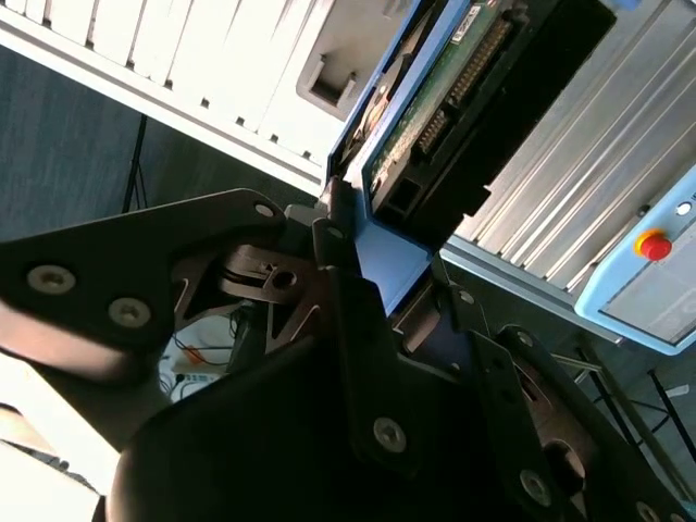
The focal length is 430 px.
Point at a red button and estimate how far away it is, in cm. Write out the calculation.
Location: (653, 244)
Endpoints: (653, 228), (653, 261)
Size in pixels = 261 - 228 = 33 px
Actual size ≈ 3.8 cm
Depth = focal length · actual size / size in pixels = 430 · 3.8 / 33 = 49.5 cm
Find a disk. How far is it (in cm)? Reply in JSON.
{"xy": [436, 98], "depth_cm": 12.0}
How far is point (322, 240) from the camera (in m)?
0.11
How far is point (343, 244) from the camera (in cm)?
11.3
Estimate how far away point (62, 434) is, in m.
0.07
